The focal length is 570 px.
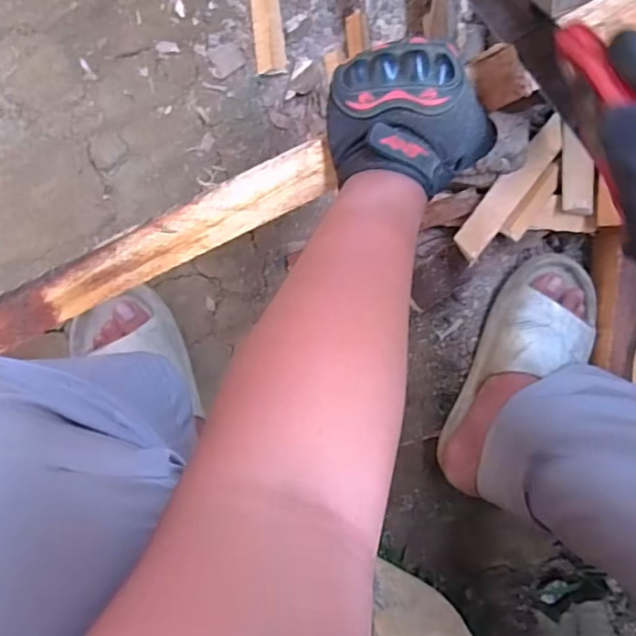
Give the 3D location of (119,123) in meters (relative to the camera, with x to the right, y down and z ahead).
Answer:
(-0.225, -0.220, 0.643)

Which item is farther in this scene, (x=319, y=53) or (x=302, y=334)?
(x=319, y=53)

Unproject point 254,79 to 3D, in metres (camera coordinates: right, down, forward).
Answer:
(-0.073, -0.274, 0.647)

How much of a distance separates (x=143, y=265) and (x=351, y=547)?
306 mm

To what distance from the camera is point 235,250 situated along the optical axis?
663mm

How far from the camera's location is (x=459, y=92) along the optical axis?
0.387 m

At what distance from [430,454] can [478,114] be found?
0.447 meters

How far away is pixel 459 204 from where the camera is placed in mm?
643

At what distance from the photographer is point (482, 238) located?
0.606 metres

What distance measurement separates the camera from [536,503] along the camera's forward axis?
0.550 m

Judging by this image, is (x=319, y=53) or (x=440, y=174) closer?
(x=440, y=174)

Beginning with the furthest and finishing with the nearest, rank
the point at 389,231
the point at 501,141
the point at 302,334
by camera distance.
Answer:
the point at 501,141
the point at 389,231
the point at 302,334

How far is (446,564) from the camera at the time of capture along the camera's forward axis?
722 millimetres

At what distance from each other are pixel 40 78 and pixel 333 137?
0.414 m

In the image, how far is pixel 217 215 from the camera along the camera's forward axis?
0.446 metres

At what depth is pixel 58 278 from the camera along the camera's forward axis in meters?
0.461

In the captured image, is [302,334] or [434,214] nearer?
[302,334]

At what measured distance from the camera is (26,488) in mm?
195

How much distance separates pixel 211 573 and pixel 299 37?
0.609 metres

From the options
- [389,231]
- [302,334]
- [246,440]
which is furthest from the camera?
[389,231]

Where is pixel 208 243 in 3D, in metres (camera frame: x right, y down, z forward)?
(-0.086, -0.059, 0.453)

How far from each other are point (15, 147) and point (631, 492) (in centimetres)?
70.2

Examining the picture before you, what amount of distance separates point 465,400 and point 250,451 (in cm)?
49.7
